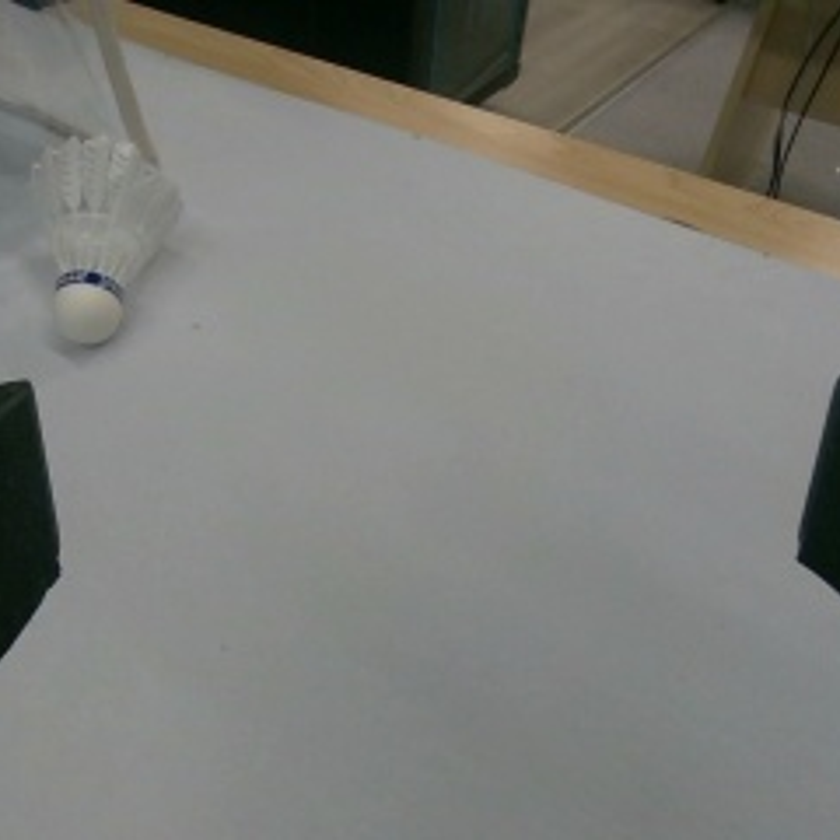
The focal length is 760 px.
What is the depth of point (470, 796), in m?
0.192
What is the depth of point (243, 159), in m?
0.417
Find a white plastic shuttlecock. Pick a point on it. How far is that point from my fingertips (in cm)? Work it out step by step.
Where the fingertips would meet: at (433, 464), depth ≈ 11.2 cm
White plastic shuttlecock: at (110, 197), depth ≈ 31.0 cm
Forward = object depth - fingertip depth = 31.0 - 11.2 = 19.8 cm
Right of the fingertips ≈ -11.6 cm
Down from the fingertips ≈ -9.7 cm
Straight-line distance = √(forward² + right² + down²) = √(19.8² + (-11.6)² + (-9.7)²) = 24.9 cm
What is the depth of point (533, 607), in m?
0.231
